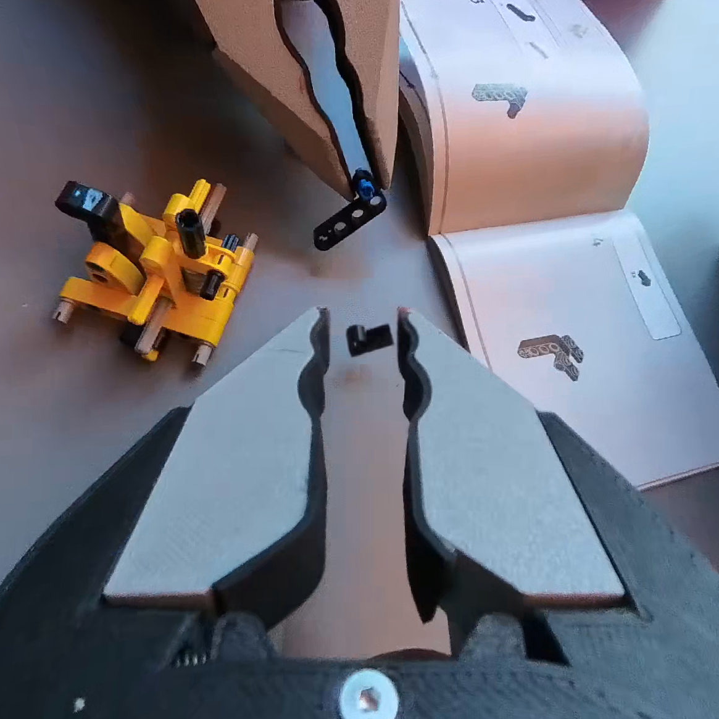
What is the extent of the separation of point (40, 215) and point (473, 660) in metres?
0.21

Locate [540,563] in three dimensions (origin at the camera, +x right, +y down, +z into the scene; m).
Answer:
(0.025, 0.028, 0.067)

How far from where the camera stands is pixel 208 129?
21.5 centimetres

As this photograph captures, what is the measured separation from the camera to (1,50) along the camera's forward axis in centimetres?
21.2

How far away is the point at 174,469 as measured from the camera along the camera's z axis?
3.22 inches

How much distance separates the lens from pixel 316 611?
155 millimetres

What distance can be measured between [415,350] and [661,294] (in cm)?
16.1

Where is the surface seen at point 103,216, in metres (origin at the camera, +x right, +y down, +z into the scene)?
(-0.076, -0.042, 0.149)

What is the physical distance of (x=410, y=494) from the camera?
7.8 centimetres

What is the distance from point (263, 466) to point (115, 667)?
33mm

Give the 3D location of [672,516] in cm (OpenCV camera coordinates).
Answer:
(11.8, 5.9, 18.4)

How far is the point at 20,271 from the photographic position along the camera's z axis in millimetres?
180

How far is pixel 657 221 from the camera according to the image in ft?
0.78

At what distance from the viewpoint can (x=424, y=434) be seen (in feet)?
0.29

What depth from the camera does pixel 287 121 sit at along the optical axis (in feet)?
0.55
